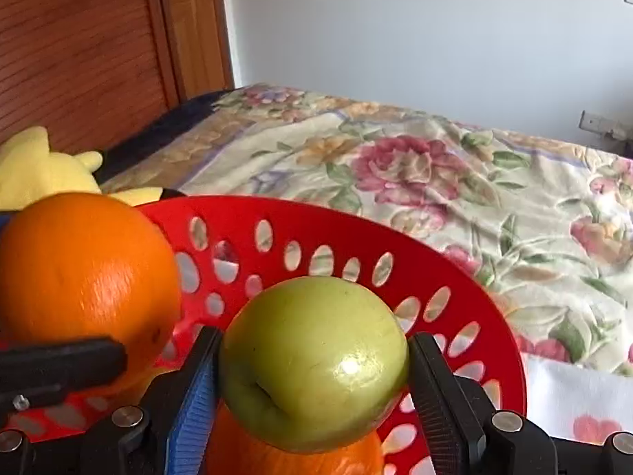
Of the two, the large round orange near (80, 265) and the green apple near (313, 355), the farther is the large round orange.
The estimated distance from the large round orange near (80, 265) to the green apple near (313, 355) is 8 cm.
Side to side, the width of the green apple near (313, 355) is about 5 cm.
